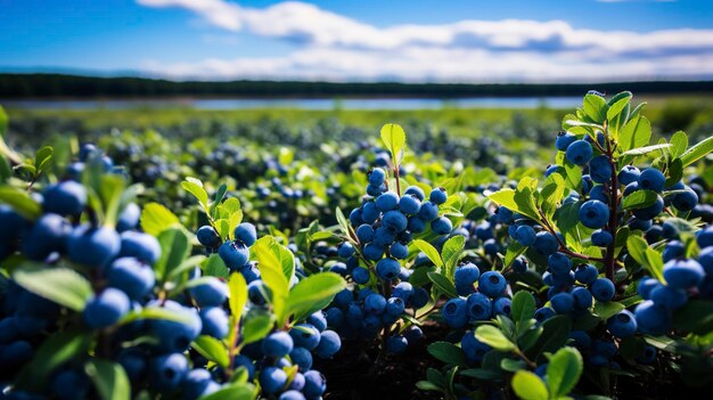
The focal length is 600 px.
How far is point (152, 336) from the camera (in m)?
0.17
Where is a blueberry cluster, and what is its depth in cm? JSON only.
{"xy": [376, 315], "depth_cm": 25.7}
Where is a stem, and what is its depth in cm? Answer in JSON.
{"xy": [612, 212], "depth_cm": 24.7}
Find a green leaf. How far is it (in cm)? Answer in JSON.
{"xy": [272, 272], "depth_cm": 19.9}
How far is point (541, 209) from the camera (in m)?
0.25
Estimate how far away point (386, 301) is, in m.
0.26
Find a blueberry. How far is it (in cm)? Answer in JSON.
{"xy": [93, 245], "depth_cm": 15.8}
